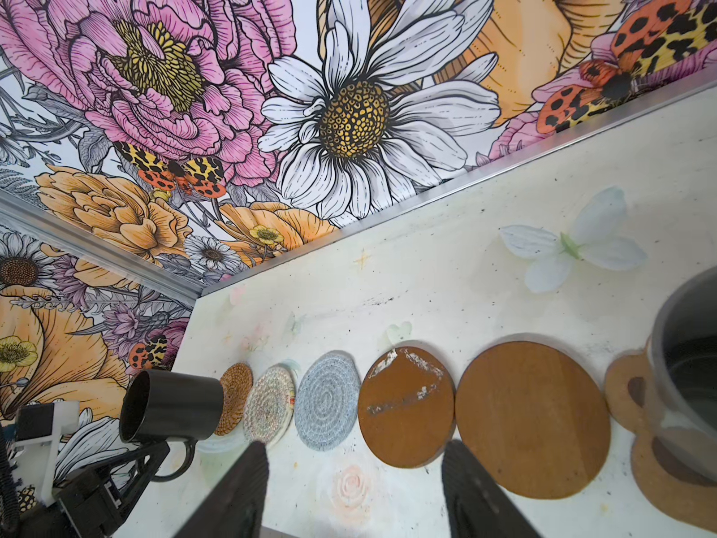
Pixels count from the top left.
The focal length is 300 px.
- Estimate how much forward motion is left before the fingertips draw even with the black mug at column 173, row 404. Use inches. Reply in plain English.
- Along where the gripper points, the separation between its tips and the black mug at column 173, row 404 is 8.3 inches.
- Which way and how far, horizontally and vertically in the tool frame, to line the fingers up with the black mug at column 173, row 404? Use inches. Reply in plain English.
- The in-plane displacement from the gripper axis to the black mug at column 173, row 404 amounts to 8.6 inches left and 8.0 inches down.
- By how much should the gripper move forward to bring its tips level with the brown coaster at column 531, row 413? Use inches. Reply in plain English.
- The approach-axis offset between the TCP and the brown coaster at column 531, row 413 is 4.2 inches.
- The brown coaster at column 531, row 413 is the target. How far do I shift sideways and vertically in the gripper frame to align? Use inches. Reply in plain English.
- The in-plane displacement from the gripper axis to the brown coaster at column 531, row 413 amounts to 5.6 inches right and 4.1 inches down.
